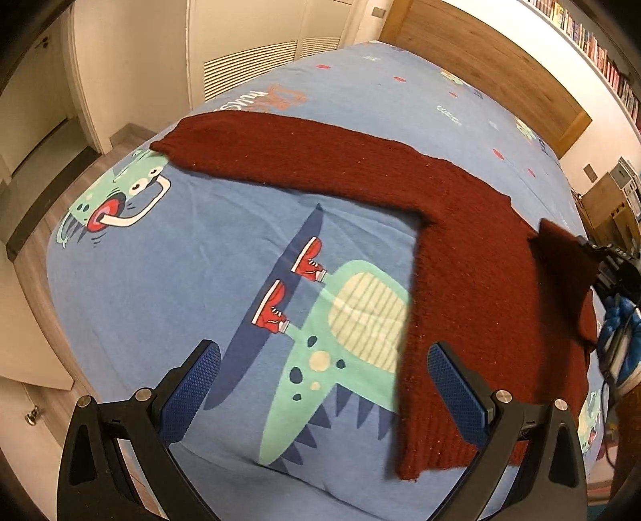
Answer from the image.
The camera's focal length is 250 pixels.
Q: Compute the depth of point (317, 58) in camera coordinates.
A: 60.6 cm
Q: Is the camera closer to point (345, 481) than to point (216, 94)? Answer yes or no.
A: yes
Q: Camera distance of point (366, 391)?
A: 22.3 cm
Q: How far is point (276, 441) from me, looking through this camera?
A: 18.8 cm
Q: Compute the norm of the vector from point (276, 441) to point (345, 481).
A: 8.4 cm
